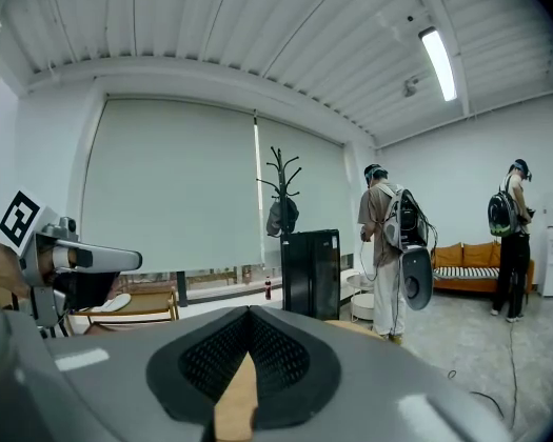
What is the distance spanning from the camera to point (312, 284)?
120.8cm

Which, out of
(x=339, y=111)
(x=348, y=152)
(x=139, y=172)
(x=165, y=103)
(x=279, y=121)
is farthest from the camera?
(x=348, y=152)

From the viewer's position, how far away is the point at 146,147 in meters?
1.102

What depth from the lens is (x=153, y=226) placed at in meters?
1.100

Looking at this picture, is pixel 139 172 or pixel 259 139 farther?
pixel 259 139

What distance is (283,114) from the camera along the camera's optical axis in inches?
74.23

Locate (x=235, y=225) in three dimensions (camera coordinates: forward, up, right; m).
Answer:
(1.496, -0.044, -0.396)

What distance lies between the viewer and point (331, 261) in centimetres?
132.1

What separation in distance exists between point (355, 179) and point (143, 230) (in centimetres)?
287.3

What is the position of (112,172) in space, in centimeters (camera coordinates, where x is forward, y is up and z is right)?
(92.2, 45.1, -140.4)

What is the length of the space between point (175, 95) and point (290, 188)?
66.42 inches

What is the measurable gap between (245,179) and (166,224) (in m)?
0.890

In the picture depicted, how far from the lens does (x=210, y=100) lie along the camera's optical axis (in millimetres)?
1453

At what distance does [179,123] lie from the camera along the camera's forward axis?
1.275 m

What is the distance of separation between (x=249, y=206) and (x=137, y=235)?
1073mm

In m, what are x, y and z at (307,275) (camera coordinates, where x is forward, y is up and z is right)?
(1.242, -0.433, 0.252)

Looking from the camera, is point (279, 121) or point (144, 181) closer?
point (144, 181)

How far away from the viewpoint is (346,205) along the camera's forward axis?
244.2 cm

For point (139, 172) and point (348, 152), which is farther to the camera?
point (348, 152)

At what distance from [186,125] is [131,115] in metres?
0.605

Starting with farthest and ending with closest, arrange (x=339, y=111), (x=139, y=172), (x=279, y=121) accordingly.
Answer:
1. (x=339, y=111)
2. (x=279, y=121)
3. (x=139, y=172)

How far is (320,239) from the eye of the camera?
4.192ft

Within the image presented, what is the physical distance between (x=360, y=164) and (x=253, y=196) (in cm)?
197.8
